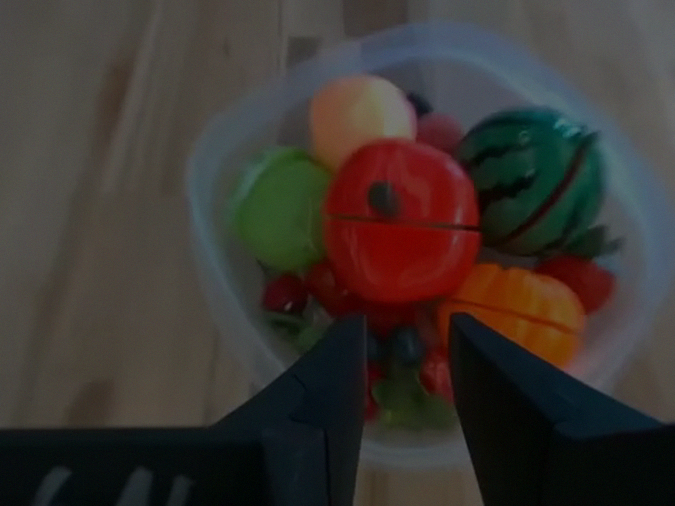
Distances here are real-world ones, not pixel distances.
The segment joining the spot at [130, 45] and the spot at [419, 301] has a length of 24.0 centimeters.
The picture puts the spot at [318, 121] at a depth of 18.1 centimeters.
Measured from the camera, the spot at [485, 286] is 14.8 centimeters away.
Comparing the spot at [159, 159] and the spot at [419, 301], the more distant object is the spot at [159, 159].
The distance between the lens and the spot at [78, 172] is 23.6 centimeters.
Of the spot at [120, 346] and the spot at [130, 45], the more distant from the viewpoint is the spot at [130, 45].
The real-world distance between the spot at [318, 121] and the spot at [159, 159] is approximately 10.1 centimeters.
